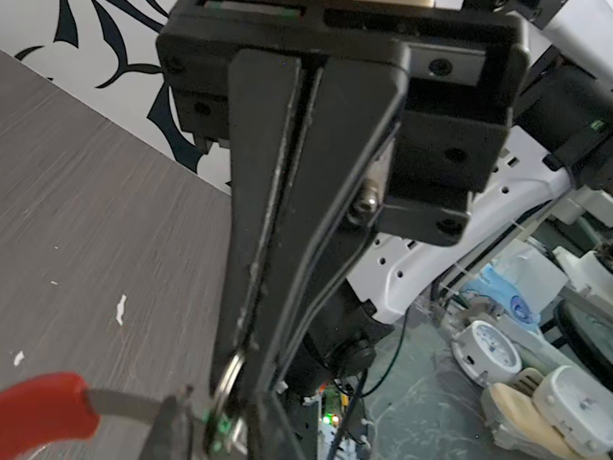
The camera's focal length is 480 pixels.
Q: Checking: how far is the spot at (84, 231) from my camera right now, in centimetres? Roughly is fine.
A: Maybe 51 centimeters.
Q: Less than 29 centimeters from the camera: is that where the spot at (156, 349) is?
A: No.
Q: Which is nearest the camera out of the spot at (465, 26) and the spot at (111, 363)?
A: The spot at (465, 26), by the look of it.
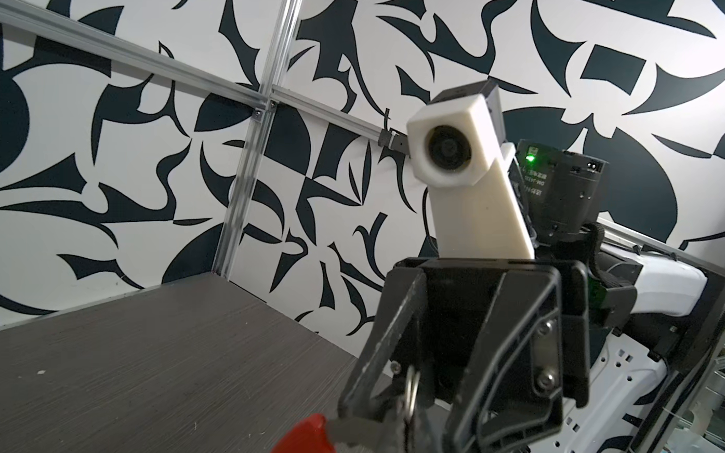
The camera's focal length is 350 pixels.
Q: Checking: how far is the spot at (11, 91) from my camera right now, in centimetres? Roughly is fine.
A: Maybe 52 centimeters.
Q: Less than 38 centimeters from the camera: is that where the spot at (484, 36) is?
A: No.
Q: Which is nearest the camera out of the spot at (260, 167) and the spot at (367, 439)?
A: The spot at (367, 439), by the look of it.
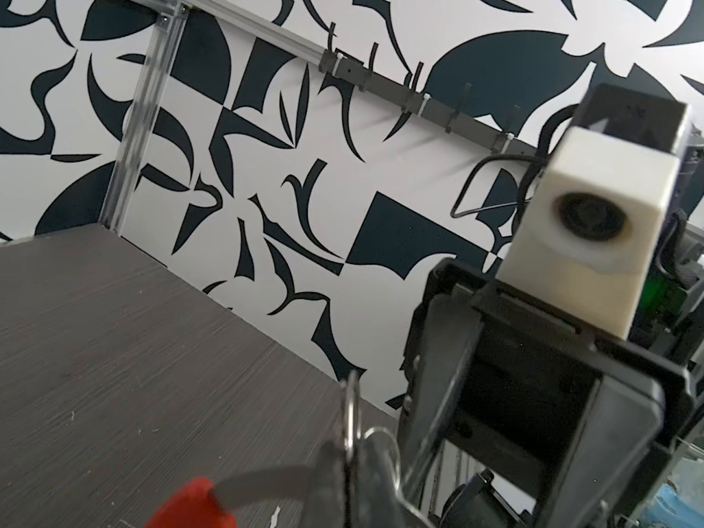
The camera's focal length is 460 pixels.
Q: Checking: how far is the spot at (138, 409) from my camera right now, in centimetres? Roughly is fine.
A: Maybe 57 centimeters.
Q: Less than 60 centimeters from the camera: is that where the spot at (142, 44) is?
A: No.
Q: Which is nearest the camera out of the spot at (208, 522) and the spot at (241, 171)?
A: The spot at (208, 522), by the look of it.
